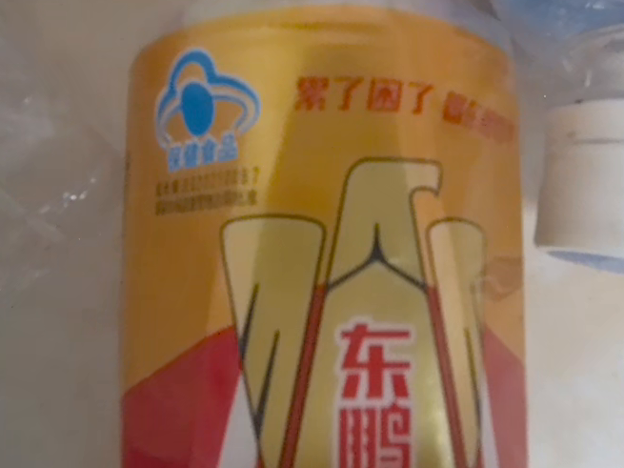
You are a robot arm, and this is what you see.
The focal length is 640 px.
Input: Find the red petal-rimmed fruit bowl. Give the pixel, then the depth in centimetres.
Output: The camera can't see the red petal-rimmed fruit bowl from here.
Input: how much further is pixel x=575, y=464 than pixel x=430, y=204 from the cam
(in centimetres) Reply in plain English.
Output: 6.1 cm behind.
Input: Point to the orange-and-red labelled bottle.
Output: x=326, y=312
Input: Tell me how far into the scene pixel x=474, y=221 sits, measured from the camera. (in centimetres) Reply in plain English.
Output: It's about 7.4 cm away.
